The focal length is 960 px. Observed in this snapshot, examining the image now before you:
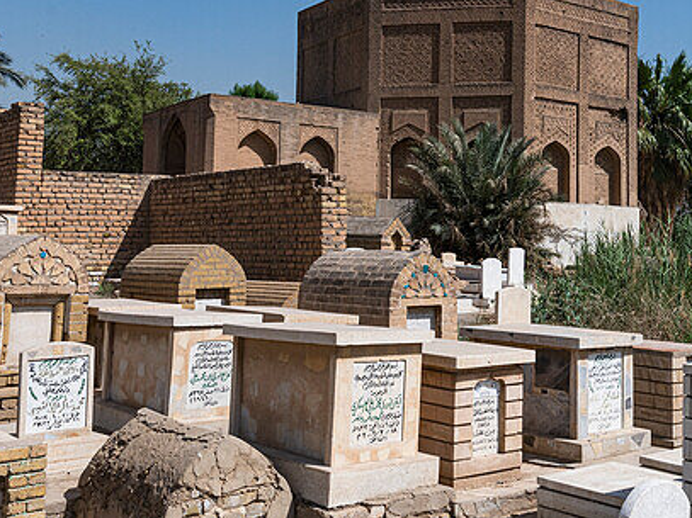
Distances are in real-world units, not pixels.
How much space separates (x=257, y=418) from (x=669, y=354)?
359cm

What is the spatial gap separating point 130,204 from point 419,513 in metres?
10.9

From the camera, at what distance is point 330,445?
6.40m

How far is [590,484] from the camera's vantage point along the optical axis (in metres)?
6.13

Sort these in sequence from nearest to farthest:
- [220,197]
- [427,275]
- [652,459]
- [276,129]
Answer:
[652,459] < [427,275] < [220,197] < [276,129]

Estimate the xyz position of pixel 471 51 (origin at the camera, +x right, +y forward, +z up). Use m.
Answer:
(3.62, 27.02, 5.95)

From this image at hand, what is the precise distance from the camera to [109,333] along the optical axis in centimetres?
920

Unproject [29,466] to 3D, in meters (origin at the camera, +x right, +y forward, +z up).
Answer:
(-1.75, 6.01, -1.16)

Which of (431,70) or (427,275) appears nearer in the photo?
(427,275)

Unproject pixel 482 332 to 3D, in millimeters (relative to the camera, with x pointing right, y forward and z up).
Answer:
(1284, 8962, -673)

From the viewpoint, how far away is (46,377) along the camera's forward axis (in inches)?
305

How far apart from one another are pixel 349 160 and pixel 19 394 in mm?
19859

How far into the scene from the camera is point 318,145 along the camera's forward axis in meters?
26.5

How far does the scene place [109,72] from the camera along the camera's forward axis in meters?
33.3

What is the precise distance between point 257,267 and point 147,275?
79.0 inches

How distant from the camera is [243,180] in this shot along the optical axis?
1424 centimetres

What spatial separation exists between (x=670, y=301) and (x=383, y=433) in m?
7.61

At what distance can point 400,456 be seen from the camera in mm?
6754

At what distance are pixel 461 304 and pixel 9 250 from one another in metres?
6.80

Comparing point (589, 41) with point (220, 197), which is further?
point (589, 41)

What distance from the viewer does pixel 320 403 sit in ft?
21.5

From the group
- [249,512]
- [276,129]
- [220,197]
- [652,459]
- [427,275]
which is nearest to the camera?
[249,512]

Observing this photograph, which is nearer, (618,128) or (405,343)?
(405,343)
